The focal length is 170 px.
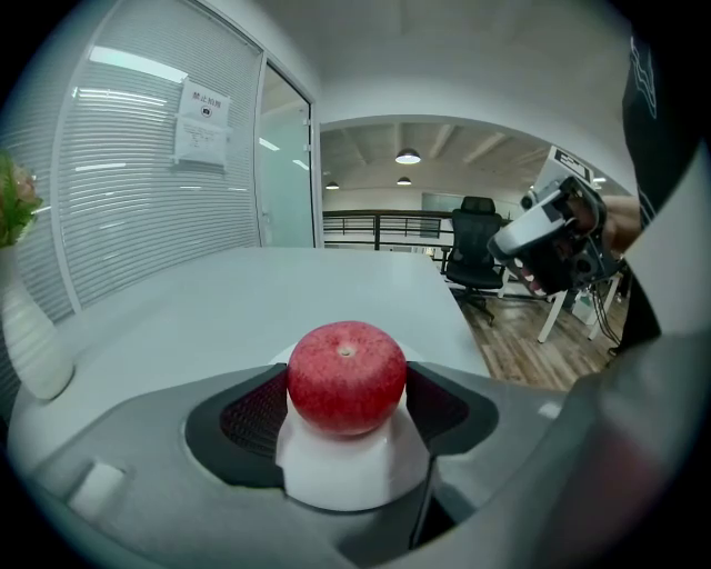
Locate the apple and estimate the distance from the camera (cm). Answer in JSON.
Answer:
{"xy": [347, 376], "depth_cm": 7.0}

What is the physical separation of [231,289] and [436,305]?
1.321ft

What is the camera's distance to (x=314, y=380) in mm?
70

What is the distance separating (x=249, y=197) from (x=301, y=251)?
0.715m

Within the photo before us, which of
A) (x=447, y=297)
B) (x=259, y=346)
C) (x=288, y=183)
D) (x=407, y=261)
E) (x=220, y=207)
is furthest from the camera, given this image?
(x=288, y=183)

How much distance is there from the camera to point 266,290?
311 millimetres

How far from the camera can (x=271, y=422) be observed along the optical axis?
0.062 metres

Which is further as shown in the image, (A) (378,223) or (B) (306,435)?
(A) (378,223)

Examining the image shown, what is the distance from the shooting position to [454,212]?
1.508 meters

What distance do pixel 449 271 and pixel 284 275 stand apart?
1.409m

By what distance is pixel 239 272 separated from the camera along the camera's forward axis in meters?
0.421

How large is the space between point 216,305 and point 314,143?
2.149 m

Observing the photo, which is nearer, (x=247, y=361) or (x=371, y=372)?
(x=371, y=372)

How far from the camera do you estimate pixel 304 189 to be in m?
1.689

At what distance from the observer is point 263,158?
101.9 cm

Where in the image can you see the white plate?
(349, 472)

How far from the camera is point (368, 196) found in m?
4.476

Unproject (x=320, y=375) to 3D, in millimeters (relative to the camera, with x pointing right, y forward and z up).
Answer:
(-15, 71, -43)

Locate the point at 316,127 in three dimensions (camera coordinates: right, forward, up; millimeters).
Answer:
(-449, 1547, 1837)
